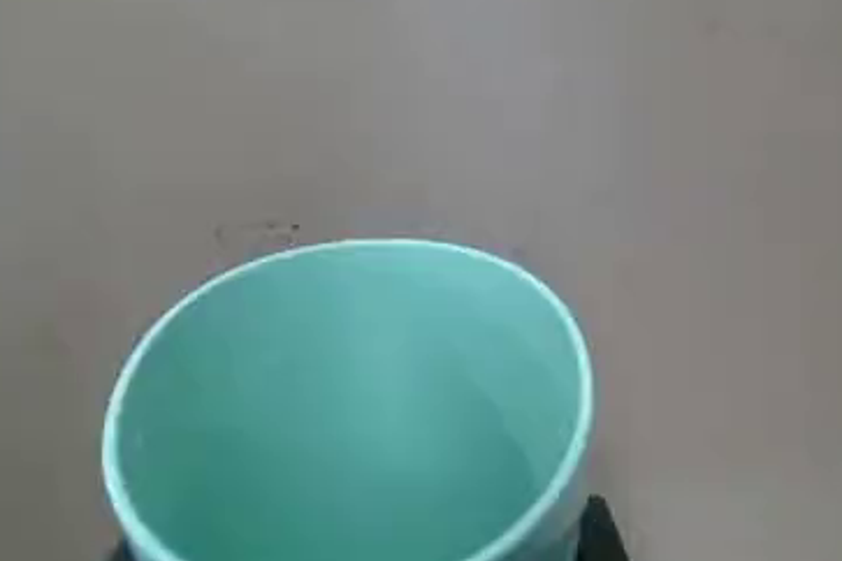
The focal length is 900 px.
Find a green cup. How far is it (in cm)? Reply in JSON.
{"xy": [349, 427], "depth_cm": 15.1}
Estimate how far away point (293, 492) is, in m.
0.15
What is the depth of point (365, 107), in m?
0.36
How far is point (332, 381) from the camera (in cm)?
14.6
